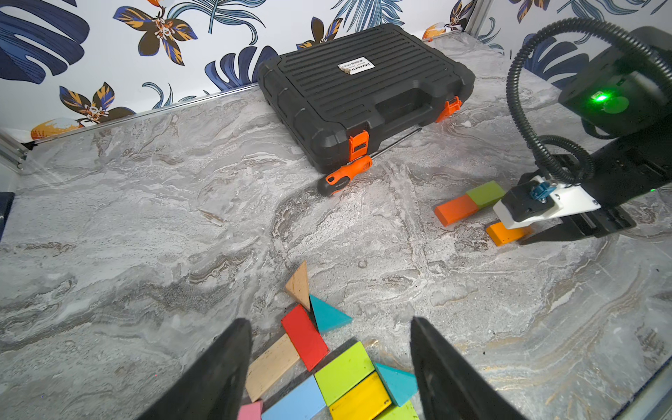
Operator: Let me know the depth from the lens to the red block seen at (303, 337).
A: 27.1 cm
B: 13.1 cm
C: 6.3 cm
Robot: A
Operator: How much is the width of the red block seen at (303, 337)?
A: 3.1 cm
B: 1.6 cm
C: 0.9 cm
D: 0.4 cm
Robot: A
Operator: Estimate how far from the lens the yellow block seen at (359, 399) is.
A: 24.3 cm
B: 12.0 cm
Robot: A
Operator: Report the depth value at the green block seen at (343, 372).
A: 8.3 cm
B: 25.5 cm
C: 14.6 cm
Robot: B
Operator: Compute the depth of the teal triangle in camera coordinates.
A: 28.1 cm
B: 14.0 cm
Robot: A
